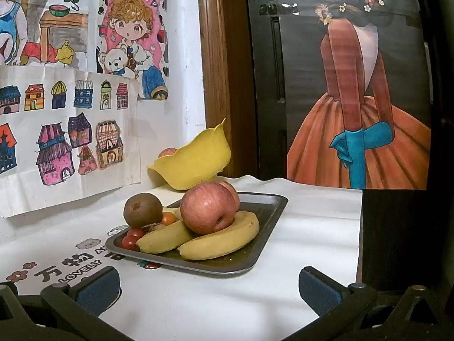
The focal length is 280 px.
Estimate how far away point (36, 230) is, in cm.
42.8
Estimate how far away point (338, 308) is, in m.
0.07
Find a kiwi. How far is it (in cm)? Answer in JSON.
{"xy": [143, 210], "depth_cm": 36.9}
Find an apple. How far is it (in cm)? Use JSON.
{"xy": [206, 210], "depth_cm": 32.5}
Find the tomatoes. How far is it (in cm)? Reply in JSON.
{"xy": [131, 238], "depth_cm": 35.3}
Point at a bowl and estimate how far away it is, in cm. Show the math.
Location: (195, 163)
Edge pixels: (163, 178), (228, 143)
Size in the image = sqrt((228 - 163)^2 + (178 - 143)^2) = 74 px
Physical size ≈ 17.2 cm
Distance = focal length * physical size / size in the image = 280 * 17.2 / 74 = 65.1 cm
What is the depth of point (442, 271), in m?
0.84
